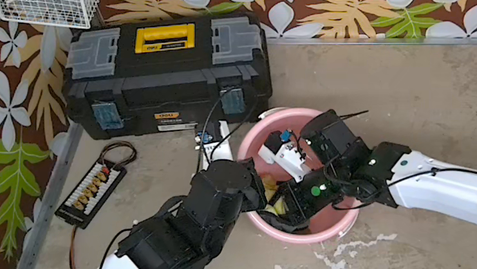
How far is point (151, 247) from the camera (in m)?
0.539
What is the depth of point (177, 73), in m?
0.945
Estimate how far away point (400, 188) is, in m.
0.601
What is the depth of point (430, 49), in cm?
122.9
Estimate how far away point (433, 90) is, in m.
1.140
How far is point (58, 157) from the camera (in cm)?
106.7
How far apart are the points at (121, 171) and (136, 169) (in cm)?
3.1
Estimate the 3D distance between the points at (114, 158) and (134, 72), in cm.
19.9
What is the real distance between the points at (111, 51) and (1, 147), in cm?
26.2
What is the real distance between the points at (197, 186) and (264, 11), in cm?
71.7
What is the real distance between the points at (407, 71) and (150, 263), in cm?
81.5
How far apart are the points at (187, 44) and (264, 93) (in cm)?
19.2
